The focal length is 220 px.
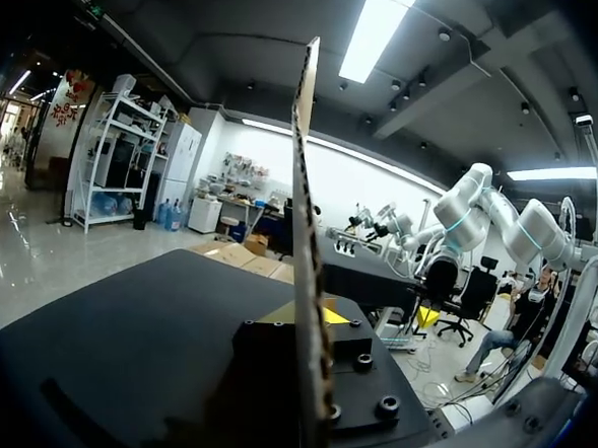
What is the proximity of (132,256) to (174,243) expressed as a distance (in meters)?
0.90

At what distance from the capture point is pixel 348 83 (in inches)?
122.83

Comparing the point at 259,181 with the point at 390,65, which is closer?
the point at 390,65

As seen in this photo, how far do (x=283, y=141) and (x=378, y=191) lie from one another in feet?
8.56

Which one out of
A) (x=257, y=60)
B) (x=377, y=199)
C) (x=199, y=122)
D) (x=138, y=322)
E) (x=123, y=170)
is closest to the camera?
(x=138, y=322)

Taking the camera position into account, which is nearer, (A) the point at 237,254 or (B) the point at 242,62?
(A) the point at 237,254

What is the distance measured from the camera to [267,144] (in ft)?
16.11

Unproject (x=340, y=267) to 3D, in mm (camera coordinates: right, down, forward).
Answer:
(244, 253, 1227)

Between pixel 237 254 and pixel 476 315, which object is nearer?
pixel 237 254

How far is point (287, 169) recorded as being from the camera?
4924mm

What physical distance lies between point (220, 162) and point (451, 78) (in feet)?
16.17

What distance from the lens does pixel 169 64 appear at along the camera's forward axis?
8.280 ft

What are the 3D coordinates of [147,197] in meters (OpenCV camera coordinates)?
(-2.659, -0.473, 3.075)

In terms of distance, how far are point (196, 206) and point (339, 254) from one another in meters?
3.06

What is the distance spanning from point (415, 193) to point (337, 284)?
193.04 inches

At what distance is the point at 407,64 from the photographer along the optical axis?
203.3 cm

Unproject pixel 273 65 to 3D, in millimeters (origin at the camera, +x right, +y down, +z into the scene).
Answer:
(-475, -2900, 3117)

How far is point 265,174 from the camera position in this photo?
4904 millimetres

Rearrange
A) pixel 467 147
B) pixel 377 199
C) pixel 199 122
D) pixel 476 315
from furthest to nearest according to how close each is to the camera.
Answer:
pixel 377 199, pixel 199 122, pixel 467 147, pixel 476 315

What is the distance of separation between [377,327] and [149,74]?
5.16 m

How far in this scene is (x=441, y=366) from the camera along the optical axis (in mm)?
1382

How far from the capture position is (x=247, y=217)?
4393 millimetres

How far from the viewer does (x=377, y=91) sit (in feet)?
10.05
